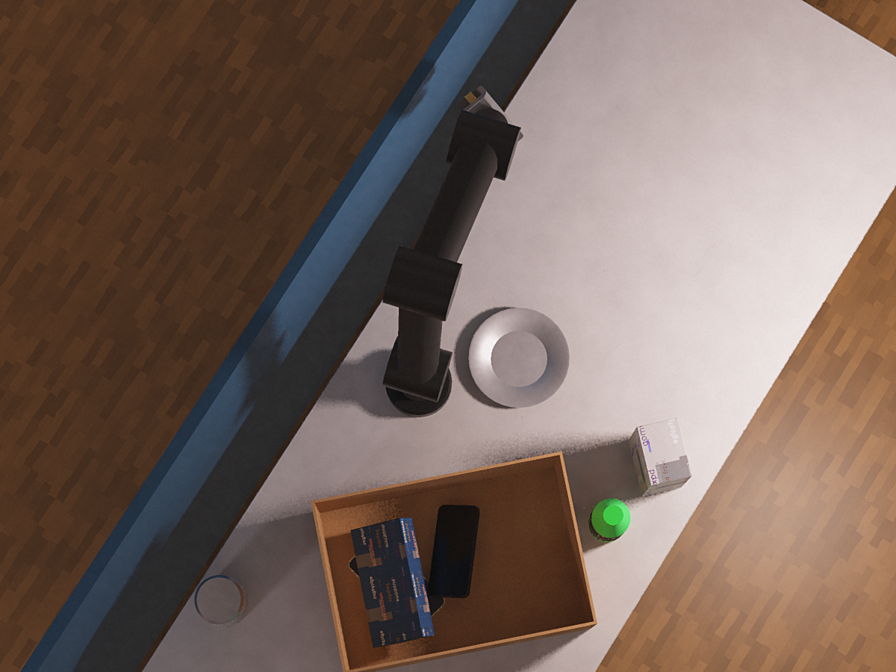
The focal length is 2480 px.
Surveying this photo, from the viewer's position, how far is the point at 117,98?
4626 mm

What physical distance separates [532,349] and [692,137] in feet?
1.40

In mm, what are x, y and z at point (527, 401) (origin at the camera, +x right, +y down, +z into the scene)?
(124, 102, 3856)

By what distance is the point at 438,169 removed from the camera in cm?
432.4

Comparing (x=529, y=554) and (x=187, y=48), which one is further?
(x=187, y=48)

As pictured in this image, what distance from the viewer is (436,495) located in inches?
151.32

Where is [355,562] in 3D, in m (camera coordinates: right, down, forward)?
(-0.143, 0.349, 3.819)

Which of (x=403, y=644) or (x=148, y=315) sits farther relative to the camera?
(x=148, y=315)

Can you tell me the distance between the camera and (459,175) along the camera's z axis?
3.35 m

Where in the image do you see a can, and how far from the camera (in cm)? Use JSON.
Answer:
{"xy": [221, 601], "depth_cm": 371.1}

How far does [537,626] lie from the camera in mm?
3812

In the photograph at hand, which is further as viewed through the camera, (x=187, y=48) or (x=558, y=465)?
(x=187, y=48)

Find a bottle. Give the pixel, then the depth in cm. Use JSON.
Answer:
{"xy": [609, 520], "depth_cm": 369.5}

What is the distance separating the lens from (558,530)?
3.83m

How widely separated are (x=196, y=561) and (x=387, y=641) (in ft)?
2.28

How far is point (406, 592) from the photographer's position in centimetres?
375.0

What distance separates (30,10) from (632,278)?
4.633ft

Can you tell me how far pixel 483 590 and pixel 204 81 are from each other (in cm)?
129.2

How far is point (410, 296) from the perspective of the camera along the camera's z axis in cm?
319.4
